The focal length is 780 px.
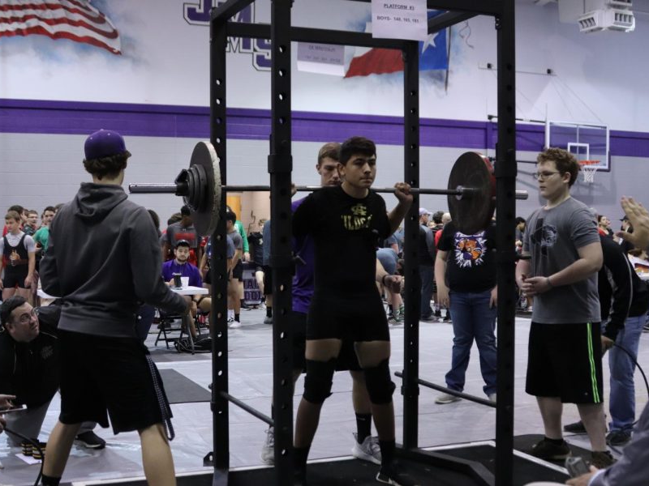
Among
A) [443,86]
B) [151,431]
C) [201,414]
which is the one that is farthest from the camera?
[443,86]

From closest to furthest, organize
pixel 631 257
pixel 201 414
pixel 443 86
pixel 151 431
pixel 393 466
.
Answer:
1. pixel 151 431
2. pixel 393 466
3. pixel 201 414
4. pixel 631 257
5. pixel 443 86

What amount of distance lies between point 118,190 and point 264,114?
34.7 ft

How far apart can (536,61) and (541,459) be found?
42.2ft

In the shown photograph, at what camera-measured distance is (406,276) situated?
4.04 m

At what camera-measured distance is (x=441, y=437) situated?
4.52 meters

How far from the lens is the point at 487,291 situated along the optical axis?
523cm

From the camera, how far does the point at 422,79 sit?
47.9ft

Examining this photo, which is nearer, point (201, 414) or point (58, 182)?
point (201, 414)

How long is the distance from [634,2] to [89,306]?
52.5 feet

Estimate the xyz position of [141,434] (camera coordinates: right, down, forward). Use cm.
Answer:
(-66, 70, 282)

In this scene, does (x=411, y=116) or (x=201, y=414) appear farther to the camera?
(x=201, y=414)

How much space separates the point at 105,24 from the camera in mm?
12383

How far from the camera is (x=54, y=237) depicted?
2.96 metres

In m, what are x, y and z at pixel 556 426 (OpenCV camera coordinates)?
(1.16, 0.92, 3.92)

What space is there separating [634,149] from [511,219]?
14267mm

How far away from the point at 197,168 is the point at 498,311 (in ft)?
4.71

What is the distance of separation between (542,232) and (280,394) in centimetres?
164

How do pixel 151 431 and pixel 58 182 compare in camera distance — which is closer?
pixel 151 431

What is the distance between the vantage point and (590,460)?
152 inches

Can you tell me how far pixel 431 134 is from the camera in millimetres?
14594

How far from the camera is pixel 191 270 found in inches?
307

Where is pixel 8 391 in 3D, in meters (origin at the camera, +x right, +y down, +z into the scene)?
(-1.55, 0.73, 3.81)
